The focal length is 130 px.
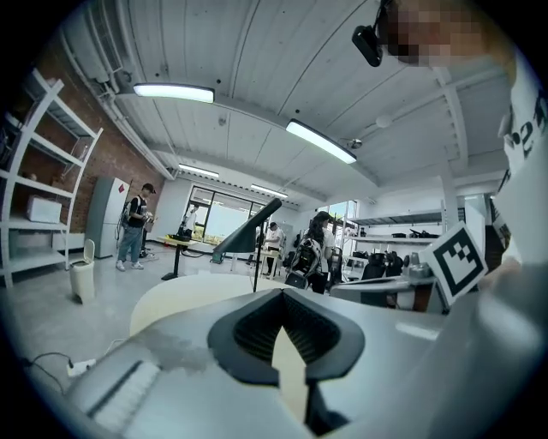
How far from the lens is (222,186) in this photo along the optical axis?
4214mm

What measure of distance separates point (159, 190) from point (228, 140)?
10.598ft

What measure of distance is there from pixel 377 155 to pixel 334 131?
860mm

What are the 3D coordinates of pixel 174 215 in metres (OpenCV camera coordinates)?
(-3.421, -0.219, 3.639)

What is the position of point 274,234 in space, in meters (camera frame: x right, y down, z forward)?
(-0.065, 0.310, 3.225)

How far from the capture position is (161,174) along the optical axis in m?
3.202

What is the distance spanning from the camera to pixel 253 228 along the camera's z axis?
441 mm

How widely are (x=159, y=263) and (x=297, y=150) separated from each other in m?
3.464

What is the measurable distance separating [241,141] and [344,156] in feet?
5.893

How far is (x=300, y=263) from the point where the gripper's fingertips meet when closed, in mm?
1444

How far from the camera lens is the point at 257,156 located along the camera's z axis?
99.79 inches

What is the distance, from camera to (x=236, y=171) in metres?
2.922

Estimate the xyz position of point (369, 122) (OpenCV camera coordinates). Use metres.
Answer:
(1.155, -1.252, 1.166)

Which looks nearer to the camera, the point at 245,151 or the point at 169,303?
the point at 169,303

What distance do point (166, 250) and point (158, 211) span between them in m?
1.537

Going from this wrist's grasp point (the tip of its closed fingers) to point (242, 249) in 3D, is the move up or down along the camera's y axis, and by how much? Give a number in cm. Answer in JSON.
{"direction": "down", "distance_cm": 3.9}

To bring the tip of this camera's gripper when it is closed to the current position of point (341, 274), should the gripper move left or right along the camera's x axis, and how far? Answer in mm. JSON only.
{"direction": "right", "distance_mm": 1005}

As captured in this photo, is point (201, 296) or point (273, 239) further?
point (273, 239)

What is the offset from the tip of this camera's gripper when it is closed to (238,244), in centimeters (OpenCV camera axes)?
(-13.5, 2.1, 30.1)

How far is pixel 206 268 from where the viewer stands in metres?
2.713

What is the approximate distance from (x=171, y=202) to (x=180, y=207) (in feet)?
1.129

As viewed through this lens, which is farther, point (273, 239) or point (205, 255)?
point (205, 255)

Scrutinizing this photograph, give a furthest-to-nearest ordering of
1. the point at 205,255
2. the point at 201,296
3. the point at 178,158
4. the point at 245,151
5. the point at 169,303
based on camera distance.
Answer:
the point at 205,255 → the point at 178,158 → the point at 245,151 → the point at 201,296 → the point at 169,303

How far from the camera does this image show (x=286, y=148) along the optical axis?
2.145 meters

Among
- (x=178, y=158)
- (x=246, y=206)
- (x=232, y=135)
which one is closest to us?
(x=232, y=135)

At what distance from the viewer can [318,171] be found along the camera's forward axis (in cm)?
261.6

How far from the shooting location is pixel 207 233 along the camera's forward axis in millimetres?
4103
